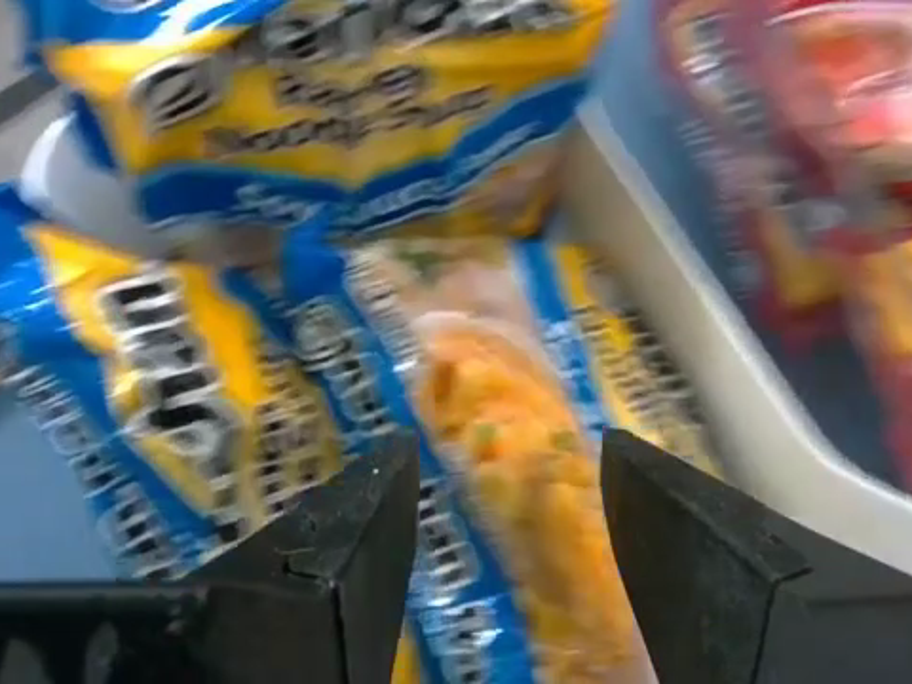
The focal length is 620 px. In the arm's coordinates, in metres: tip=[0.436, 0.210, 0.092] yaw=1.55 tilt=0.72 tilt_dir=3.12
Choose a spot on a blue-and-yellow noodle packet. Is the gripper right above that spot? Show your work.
Blue-and-yellow noodle packet: at (489, 380)
Spot straight below the gripper: (512, 456)
Error right in the picture ~ -0.003 m
Error up in the picture ~ 0.014 m
Picture right, in the arm's axes = (cos(yaw), sin(yaw)) = (cos(1.55), sin(1.55)) = (0.021, 1.000)
Picture up, in the arm's axes = (-sin(yaw), cos(yaw)) = (-1.000, 0.021)
Move = error right * picture right + error up * picture up = -0.003 * (0.021, 1.000) + 0.014 * (-1.000, 0.021) = (-0.014, -0.003) m
Target = tip + move = (0.436, 0.210) + (-0.014, -0.003) = (0.422, 0.207) m
Length of the move = sqrt((-0.014)**2 + (-0.003)**2) = 0.014 m
Lined up (within 0.02 m)? 0.014 < 0.02, so yes
